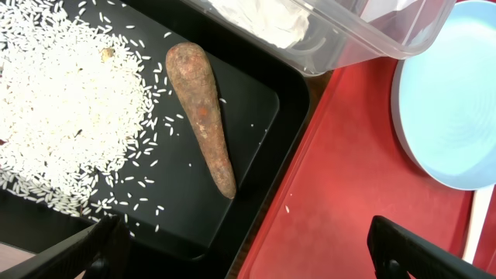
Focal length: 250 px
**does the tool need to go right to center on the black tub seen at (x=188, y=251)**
No

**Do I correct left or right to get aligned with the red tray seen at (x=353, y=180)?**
right

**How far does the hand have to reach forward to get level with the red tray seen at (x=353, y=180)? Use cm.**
13.2

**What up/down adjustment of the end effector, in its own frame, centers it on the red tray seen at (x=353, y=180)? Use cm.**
down by 7.1

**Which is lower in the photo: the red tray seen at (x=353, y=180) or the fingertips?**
The fingertips

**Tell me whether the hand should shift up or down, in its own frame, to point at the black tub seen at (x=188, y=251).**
down

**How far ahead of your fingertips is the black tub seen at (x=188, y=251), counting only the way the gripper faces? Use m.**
0.079

